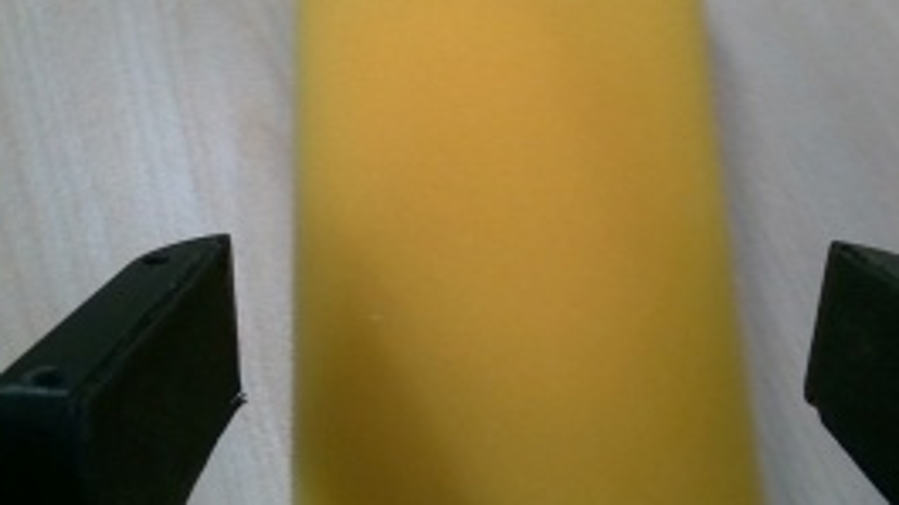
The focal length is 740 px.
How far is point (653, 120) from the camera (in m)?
0.12
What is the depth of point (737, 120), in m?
0.15
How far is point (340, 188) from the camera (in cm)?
12.3
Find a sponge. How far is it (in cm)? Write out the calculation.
Pixel: (520, 272)
Endpoints: (295, 289), (729, 268)
Size in pixels = √((729 - 295)² + (289 - 268)²) = 435 px
True size ≈ 6.9 cm
Depth = focal length · true size / size in pixels = 740 · 6.9 / 435 = 11.7 cm
